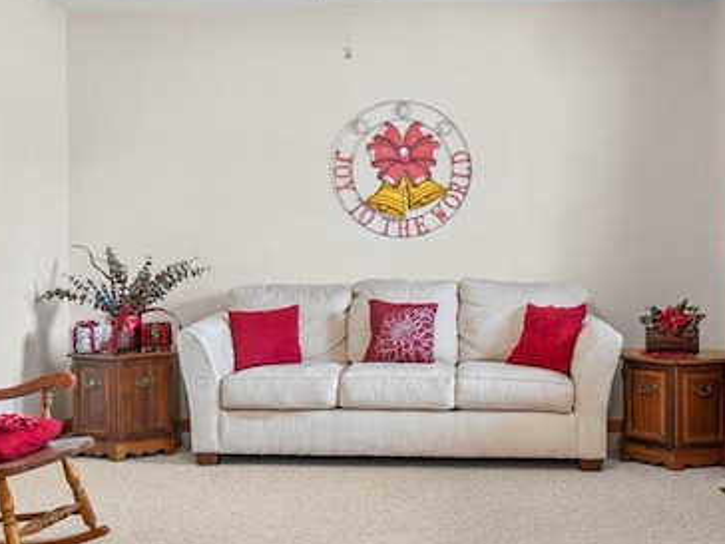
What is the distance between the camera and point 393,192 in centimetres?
586

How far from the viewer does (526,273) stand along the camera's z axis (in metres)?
5.82

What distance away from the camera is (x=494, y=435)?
494 centimetres

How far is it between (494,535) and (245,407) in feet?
5.59

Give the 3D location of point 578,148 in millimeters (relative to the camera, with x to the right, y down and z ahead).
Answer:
(1320, -754, 5763)

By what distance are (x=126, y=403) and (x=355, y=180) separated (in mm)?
1887

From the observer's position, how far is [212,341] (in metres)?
5.18

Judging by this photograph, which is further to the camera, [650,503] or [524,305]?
[524,305]

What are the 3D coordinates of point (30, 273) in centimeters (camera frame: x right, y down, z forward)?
(-190, 1, 554)

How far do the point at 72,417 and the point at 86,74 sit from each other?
2124mm

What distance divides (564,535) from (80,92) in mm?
4017

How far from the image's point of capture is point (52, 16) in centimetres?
582

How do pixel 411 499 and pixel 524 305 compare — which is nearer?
pixel 411 499

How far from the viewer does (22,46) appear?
17.7ft

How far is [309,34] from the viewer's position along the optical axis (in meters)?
5.89

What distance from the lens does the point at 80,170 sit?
6043 millimetres

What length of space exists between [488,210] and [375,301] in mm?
937

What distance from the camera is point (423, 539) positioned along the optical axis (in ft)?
12.6

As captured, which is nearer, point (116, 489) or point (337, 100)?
point (116, 489)

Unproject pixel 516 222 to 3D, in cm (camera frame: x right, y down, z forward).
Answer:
(95, -31, 581)

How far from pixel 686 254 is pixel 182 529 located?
11.1 ft
